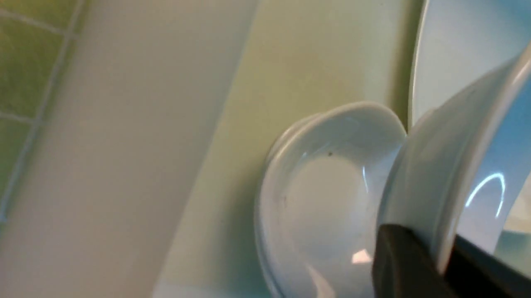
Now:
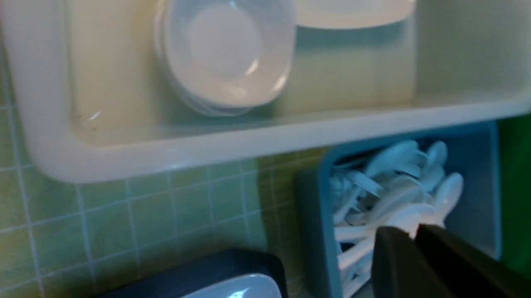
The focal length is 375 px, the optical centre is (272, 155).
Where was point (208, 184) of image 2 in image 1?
out of view
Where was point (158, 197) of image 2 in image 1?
out of view
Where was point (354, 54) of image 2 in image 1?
[503, 252]
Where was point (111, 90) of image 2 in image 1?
[199, 226]
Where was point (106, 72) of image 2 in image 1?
[203, 196]
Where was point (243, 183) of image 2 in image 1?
out of view
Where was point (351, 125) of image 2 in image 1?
out of view
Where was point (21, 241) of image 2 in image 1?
out of view
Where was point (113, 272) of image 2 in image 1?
out of view
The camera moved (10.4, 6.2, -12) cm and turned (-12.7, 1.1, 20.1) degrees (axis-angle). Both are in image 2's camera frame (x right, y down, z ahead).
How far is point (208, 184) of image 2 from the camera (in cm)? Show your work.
Same point in image 1: out of view, so can't triangulate
Estimated depth ≈ 35.2 cm
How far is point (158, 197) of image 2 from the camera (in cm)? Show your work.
Same point in image 1: out of view, so can't triangulate
Estimated depth ≈ 32.5 cm
